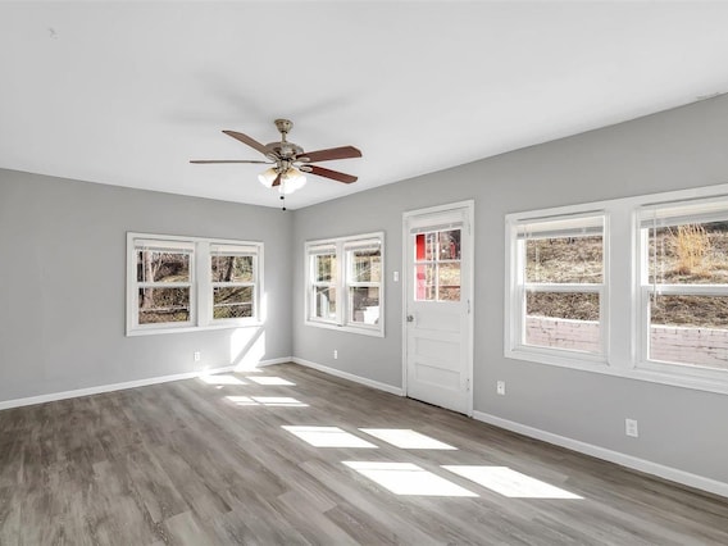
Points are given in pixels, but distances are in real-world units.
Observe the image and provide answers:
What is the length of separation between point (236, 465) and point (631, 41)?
12.3 feet

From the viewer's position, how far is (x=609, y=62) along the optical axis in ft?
6.99

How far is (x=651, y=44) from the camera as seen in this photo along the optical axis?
196 cm

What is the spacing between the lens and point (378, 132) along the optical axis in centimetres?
320

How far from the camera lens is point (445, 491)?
257 centimetres

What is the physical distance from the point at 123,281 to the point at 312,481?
3859 mm

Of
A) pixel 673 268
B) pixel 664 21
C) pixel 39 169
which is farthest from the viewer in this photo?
pixel 39 169

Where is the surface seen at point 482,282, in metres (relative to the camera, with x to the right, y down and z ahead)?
(1.22, 0.10, 3.85)

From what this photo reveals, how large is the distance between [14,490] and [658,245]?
16.1 feet

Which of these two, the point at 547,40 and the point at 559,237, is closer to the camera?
the point at 547,40

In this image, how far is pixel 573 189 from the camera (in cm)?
318

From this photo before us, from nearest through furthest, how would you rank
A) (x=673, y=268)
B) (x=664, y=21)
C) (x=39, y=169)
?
(x=664, y=21) < (x=673, y=268) < (x=39, y=169)

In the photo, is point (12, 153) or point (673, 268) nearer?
point (673, 268)

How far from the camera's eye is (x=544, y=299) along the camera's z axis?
3.45 m

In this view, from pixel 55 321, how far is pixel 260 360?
8.86ft

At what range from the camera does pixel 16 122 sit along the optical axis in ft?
10.1

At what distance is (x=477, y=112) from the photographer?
2.80 m

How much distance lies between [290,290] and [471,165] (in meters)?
3.86

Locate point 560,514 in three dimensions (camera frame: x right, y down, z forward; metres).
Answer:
(1.21, 1.48, 2.29)

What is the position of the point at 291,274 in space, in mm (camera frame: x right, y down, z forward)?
(-1243, 34, 6647)

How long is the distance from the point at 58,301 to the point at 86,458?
2.31 meters

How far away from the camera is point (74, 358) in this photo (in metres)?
4.74
